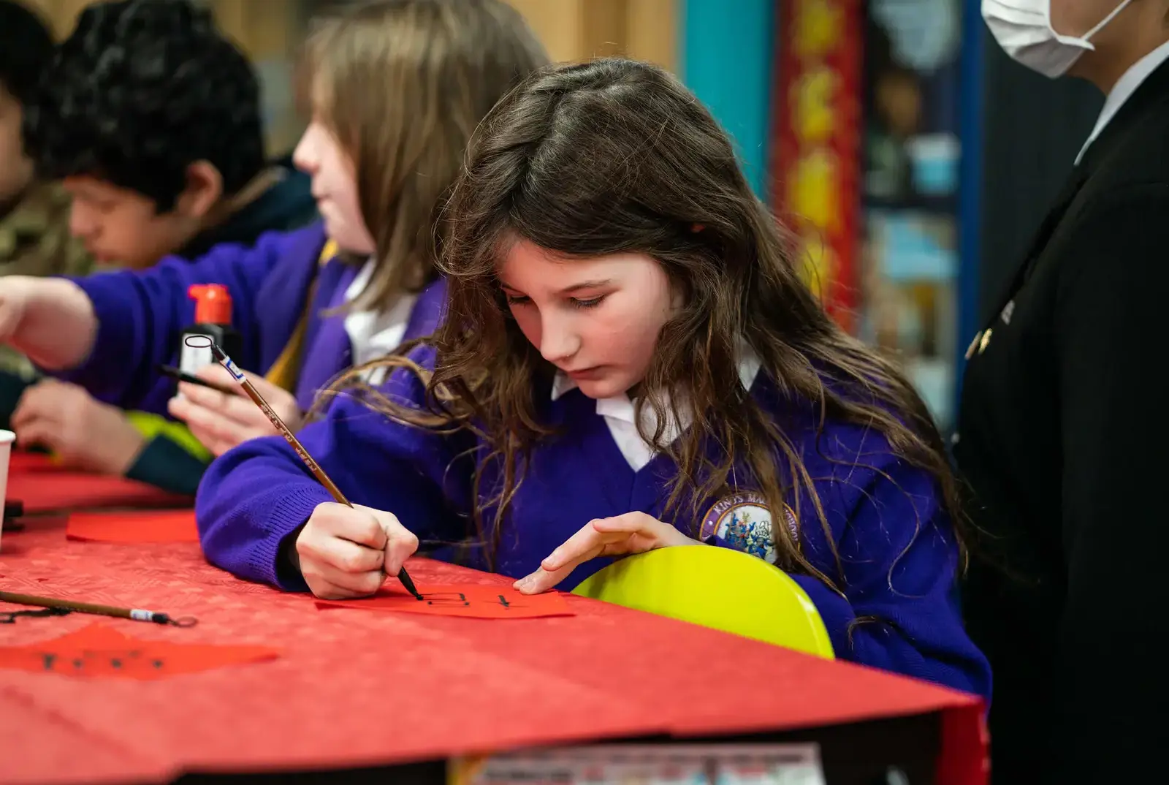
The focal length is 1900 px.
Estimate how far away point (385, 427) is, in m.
1.391
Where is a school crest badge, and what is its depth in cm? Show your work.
Location: (746, 524)
Edge pixels: (706, 515), (795, 535)
Apparent span = sqrt((795 - 706)**2 + (535 - 515)**2) = 91 px
True span ~ 6.3 cm
Distance = focal length * true span / apparent span = 1900 * 6.3 / 91 = 131.5 cm
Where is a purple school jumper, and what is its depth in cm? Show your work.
Location: (611, 487)
Edge pixels: (213, 463), (956, 557)
Apparent span = sqrt((956 - 213)**2 + (557 - 463)**2) = 749 px
True span ~ 51.7 cm
Distance = focal length * true span / apparent span = 1900 * 51.7 / 749 = 131.1 cm
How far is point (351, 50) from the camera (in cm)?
159.7
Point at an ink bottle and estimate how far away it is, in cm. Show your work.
Location: (208, 327)
Edge pixels: (194, 372), (218, 283)
Apparent span = sqrt((218 - 194)**2 + (372 - 283)**2) = 92 px
True span ~ 7.6 cm
Distance = focal length * true span / apparent span = 1900 * 7.6 / 92 = 157.0 cm
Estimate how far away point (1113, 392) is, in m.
1.322
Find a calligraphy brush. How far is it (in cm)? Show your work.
Location: (286, 434)
Edge pixels: (202, 336), (421, 598)
Apparent span = sqrt((421 - 202)**2 + (598 - 336)**2) = 341 px
True span ~ 22.3 cm
Distance = focal length * true span / apparent span = 1900 * 22.3 / 341 = 124.3 cm
